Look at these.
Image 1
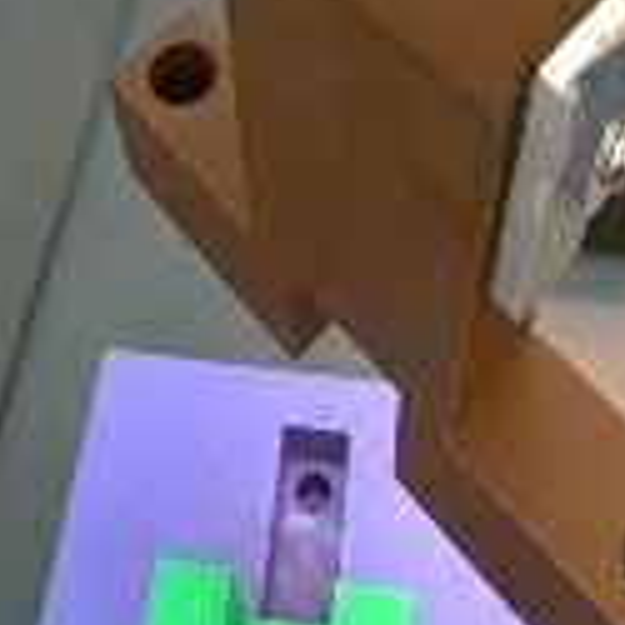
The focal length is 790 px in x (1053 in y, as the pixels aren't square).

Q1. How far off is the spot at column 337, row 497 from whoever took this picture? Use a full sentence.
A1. Relative to the camera, the spot at column 337, row 497 sits at a depth of 15.7 inches.

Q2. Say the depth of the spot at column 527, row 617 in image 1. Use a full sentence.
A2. The z-distance from the camera to the spot at column 527, row 617 in image 1 is 7.4 inches.

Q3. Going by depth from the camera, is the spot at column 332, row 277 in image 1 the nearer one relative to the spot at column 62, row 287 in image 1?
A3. Yes

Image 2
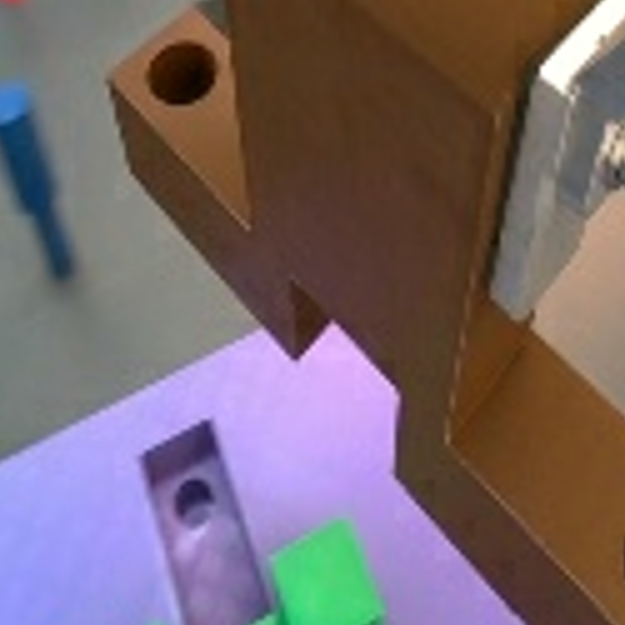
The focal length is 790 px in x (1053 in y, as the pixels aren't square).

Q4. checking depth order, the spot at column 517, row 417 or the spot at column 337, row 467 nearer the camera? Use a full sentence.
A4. From the camera's viewpoint, the closer of the spot at column 517, row 417 and the spot at column 337, row 467 is the spot at column 517, row 417.

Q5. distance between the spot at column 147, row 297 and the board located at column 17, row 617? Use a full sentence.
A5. The vector from the spot at column 147, row 297 to the board located at column 17, row 617 has a length of 6.5 inches.

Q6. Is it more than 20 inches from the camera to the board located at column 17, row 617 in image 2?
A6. No

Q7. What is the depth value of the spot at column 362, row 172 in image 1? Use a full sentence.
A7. The spot at column 362, row 172 in image 1 is at a depth of 5.8 inches.

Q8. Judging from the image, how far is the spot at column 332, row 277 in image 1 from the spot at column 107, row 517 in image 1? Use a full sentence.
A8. distance from the spot at column 332, row 277 in image 1 to the spot at column 107, row 517 in image 1 is roughly 9.2 inches

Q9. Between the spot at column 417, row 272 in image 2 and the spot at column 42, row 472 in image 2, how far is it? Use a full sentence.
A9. The 3D distance between the spot at column 42, row 472 in image 2 and the spot at column 417, row 272 in image 2 comes to 9.8 inches.

